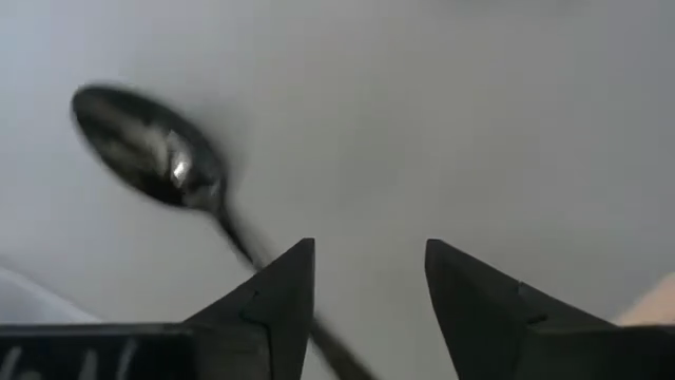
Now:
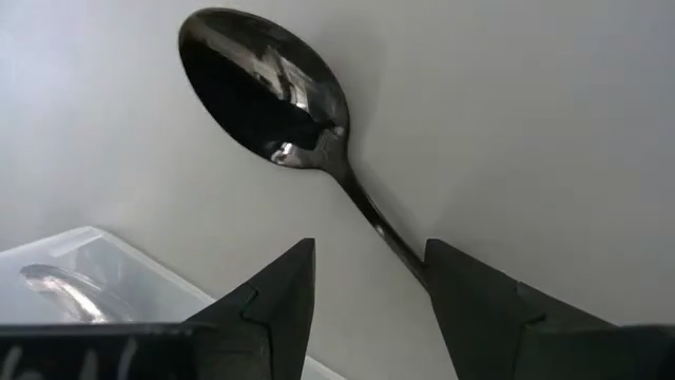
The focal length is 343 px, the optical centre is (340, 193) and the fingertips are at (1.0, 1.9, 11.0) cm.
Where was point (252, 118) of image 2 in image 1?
[141, 170]
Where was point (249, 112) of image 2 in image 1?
[139, 165]
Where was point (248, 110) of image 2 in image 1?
[138, 164]
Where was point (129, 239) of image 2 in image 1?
[16, 267]
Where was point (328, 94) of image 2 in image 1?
[206, 159]
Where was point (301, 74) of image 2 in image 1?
[183, 141]
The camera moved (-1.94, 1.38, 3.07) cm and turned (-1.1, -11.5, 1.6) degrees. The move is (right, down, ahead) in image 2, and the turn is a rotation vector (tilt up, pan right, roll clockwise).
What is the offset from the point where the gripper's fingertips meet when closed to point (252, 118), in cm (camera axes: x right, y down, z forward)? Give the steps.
In image 1: (141, 170)
Lens distortion: small
With the camera's turn undone = (141, 170) rotated by (1.1, 11.5, -1.6) degrees = (224, 170)
Disparity in y = 170 - 118 = 52 px
Pixels from centre = 170 - 193 = -23 px
Depth = (focal length × move down - pixels from centre × move ahead) / disparity = (343 × 1.38 - (-23) × 3.07) / 52 = (473.34 - (-70.61)) / 52 = 543.95 / 52 = 10.5 cm
Right of the camera = (x - centre x) × depth / focal length = (252 - 340) × 10.5 / 343 = -2.7 cm
Down from the camera = (y - centre y) × depth / focal length = (118 - 193) × 10.5 / 343 = -2.3 cm
From the fingertips = (right, down, depth) - fingertips = (-2.7, -2.3, 10.5) - (1.0, 1.9, 11.0) = (-3.7, -4.2, -0.5) cm
Would the fingertips close on that exact spot? no
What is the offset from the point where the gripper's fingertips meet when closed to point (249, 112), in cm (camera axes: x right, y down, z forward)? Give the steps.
In image 1: (139, 165)
Lens distortion: small
With the camera's turn undone = (139, 165) rotated by (1.1, 11.5, -1.6) degrees = (222, 165)
Disparity in y = 165 - 112 = 53 px
Pixels from centre = 165 - 193 = -28 px
Depth = (focal length × move down - pixels from centre × move ahead) / disparity = (343 × 1.38 - (-28) × 3.07) / 53 = (473.34 - (-85.96)) / 53 = 559.3 / 53 = 10.6 cm
Right of the camera = (x - centre x) × depth / focal length = (249 - 340) × 10.6 / 343 = -2.8 cm
Down from the camera = (y - centre y) × depth / focal length = (112 - 193) × 10.6 / 343 = -2.5 cm
From the fingertips = (right, down, depth) - fingertips = (-2.8, -2.5, 10.6) - (1.0, 1.9, 11.0) = (-3.8, -4.4, -0.4) cm
Would the fingertips close on that exact spot? no
